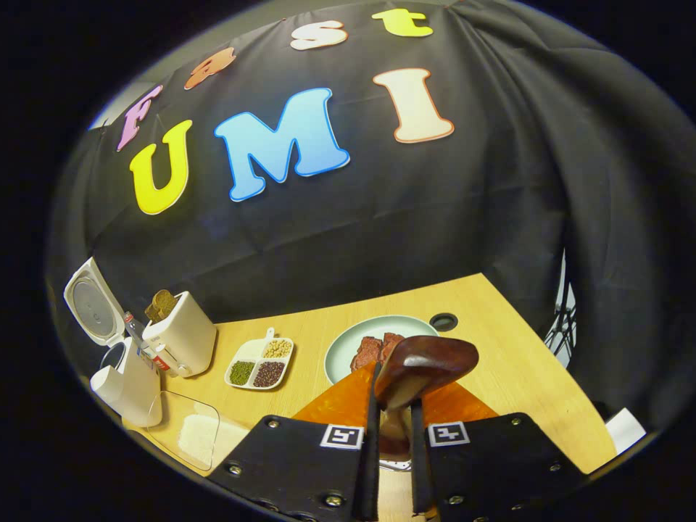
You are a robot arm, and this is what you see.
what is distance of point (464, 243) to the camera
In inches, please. 22.1in
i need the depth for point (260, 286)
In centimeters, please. 66.2cm
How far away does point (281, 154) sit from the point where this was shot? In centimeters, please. 53.4cm
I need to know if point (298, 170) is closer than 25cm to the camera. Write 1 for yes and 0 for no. 0
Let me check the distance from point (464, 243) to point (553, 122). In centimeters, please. 46.6cm
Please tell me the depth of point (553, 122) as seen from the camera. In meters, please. 0.292m
